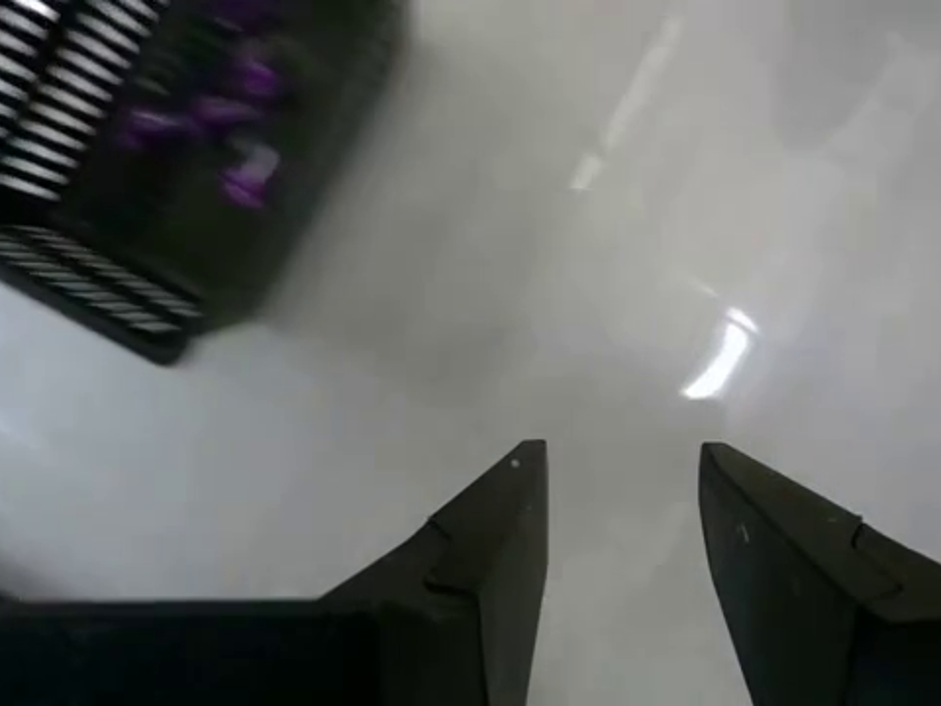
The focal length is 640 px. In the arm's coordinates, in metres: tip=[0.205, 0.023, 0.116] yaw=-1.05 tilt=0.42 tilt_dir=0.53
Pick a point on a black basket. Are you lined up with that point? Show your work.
Black basket: at (102, 224)
Spot straight below the gripper: (599, 436)
Gap right in the picture ~ -0.184 m
Gap up in the picture ~ 0.079 m
Picture right, in the arm's axes = (cos(yaw), sin(yaw)) = (cos(-1.05), sin(-1.05)) = (0.498, -0.867)
Picture up, in the arm's axes = (-sin(yaw), cos(yaw)) = (0.867, 0.498)
Move = gap right * picture right + gap up * picture up = -0.184 * (0.498, -0.867) + 0.079 * (0.867, 0.498) = (-0.023, 0.199) m
Goal = tip + move = (0.205, 0.023) + (-0.023, 0.199) = (0.182, 0.222) m
Distance to move = sqrt((-0.023)**2 + 0.199**2) = 0.200 m
Lined up (within 0.02 m)? 0.200 >= 0.02, so no
